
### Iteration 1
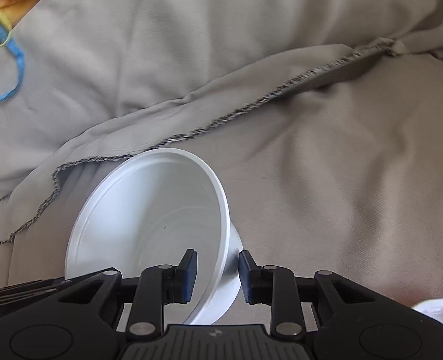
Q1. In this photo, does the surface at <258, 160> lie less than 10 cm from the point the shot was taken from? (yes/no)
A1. no

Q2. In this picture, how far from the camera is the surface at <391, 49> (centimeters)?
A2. Roughly 26.9 cm from the viewpoint.


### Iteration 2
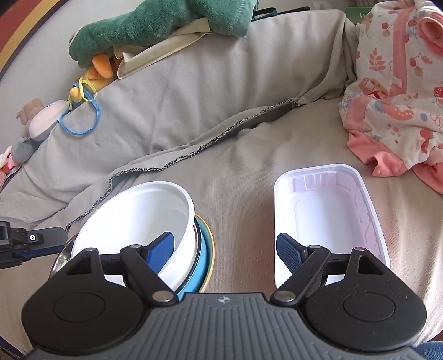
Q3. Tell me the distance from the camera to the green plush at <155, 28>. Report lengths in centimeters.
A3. 35.8 cm from the camera.

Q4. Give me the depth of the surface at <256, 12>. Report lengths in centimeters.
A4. About 40.8 cm.


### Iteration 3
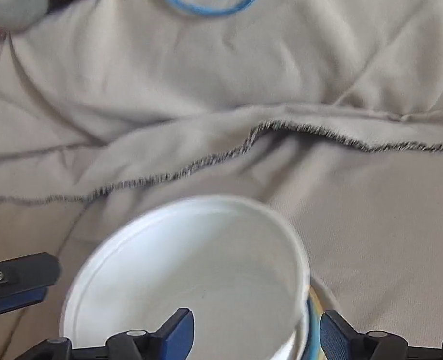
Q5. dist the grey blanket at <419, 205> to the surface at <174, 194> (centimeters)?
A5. Straight line: 29.4 cm.

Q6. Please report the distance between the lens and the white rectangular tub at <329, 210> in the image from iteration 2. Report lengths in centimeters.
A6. Estimated at 24.6 cm.

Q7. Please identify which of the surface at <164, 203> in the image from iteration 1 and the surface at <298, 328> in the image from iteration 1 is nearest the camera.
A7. I'd say the surface at <298, 328> in the image from iteration 1.

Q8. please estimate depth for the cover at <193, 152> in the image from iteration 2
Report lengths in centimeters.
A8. The camera is 49.1 cm from the cover at <193, 152> in the image from iteration 2.

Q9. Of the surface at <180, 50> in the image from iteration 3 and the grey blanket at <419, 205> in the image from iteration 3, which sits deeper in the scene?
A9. The surface at <180, 50> in the image from iteration 3.

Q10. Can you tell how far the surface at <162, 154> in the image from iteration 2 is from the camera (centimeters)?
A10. I'd say 53.9 cm.

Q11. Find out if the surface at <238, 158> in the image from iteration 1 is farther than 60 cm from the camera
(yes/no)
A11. no

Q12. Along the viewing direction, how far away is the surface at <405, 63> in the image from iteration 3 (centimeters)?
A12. Its depth is about 44.2 cm.

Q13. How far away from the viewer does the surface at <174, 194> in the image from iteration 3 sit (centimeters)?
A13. It's 45.7 cm away.

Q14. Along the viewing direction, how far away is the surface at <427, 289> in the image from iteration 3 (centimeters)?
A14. About 26.4 cm from the camera.

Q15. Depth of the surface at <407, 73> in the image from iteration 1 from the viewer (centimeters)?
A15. That's 24.5 cm.

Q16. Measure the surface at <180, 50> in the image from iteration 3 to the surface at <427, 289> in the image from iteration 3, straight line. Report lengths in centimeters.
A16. It comes to 45.5 cm.

